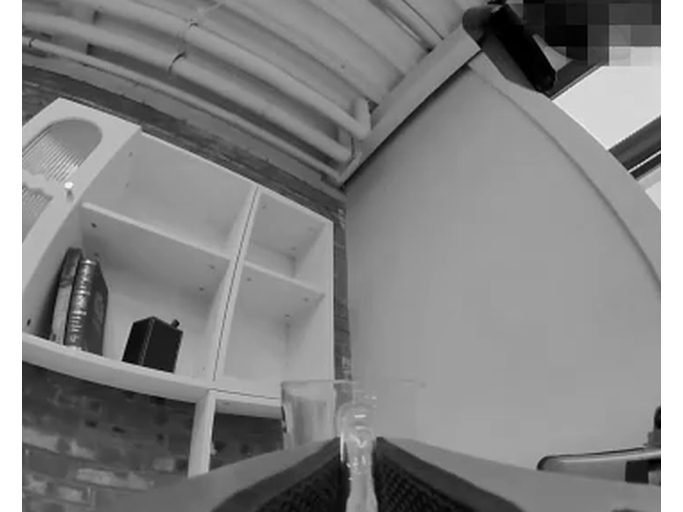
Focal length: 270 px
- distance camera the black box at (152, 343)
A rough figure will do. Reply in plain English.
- That's 48 cm.
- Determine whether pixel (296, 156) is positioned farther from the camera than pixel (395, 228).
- Yes.
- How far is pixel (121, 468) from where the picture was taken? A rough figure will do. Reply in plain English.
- I'd estimate 44 cm.
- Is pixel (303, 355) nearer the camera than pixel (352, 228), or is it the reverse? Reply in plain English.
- Pixel (303, 355) is nearer the lens.
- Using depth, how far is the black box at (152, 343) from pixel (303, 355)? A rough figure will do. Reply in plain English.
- Roughly 43 cm in a straight line.
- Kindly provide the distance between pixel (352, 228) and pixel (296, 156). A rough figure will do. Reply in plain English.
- Roughly 51 cm in a straight line.
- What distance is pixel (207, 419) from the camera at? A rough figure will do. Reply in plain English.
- I'd say 43 cm.
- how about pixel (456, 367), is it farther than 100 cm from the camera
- No.
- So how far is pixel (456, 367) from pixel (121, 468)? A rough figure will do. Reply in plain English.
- That's roughly 99 cm.
